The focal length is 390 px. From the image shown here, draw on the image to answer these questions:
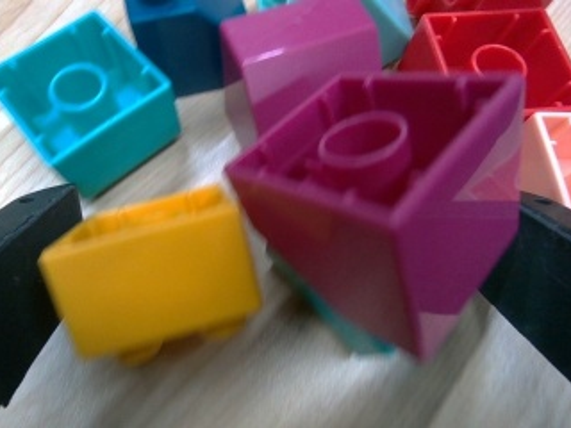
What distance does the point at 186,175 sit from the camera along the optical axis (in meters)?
0.103

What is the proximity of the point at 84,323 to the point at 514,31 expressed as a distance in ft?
0.414

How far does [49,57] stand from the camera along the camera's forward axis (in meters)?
0.089

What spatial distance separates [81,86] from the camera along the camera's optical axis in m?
0.090

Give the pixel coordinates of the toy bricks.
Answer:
(373, 195)

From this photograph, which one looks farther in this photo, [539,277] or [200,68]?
[200,68]

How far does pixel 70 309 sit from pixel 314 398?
0.182ft

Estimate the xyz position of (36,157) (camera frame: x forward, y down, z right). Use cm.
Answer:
(10.1, -1.6, -6.9)

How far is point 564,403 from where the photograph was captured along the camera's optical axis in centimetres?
9.1

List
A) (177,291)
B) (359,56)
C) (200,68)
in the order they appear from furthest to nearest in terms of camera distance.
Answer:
(200,68)
(359,56)
(177,291)

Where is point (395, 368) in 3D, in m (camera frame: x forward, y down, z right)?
(0.091, 0.035, 0.025)

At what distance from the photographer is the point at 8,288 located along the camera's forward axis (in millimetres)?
56

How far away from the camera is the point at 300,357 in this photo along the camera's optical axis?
8.9 cm

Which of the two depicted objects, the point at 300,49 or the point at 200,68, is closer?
the point at 300,49

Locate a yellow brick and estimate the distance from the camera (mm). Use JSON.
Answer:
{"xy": [150, 271], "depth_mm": 60}

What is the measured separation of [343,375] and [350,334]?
0.012 meters

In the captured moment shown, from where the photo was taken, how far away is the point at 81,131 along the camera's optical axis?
0.089m

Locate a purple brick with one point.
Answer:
(393, 222)

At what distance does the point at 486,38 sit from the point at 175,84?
0.282ft

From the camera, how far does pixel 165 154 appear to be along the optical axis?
10.5cm
